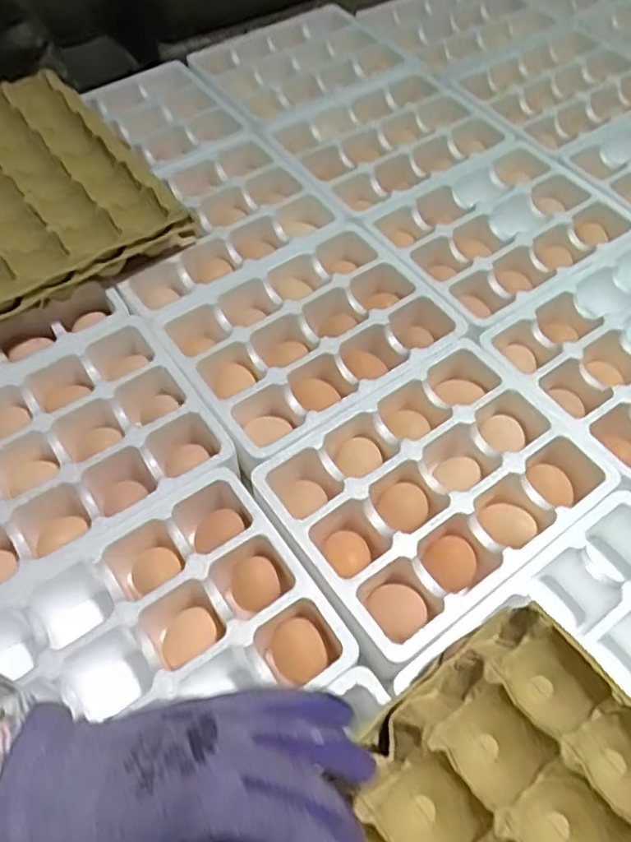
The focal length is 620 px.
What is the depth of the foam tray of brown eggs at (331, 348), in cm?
60.4
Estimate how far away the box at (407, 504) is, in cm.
52.3
